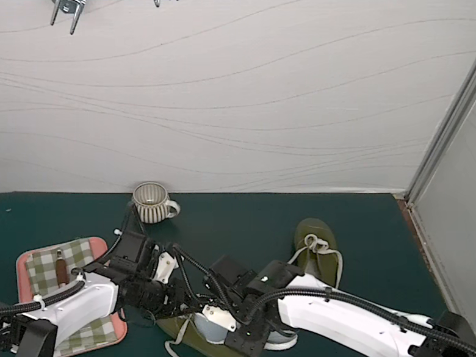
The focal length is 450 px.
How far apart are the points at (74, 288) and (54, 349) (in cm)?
11.1
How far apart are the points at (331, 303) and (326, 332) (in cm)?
3.8
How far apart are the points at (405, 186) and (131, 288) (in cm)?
91.3
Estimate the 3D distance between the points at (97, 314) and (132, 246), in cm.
15.7
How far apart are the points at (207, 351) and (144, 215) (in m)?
0.392
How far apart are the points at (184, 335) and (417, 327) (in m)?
0.493
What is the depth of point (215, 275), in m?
0.695
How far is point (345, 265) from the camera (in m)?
1.078
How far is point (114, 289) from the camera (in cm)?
67.1
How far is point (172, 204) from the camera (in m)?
1.140
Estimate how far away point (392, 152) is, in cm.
117.7
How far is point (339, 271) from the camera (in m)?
1.075
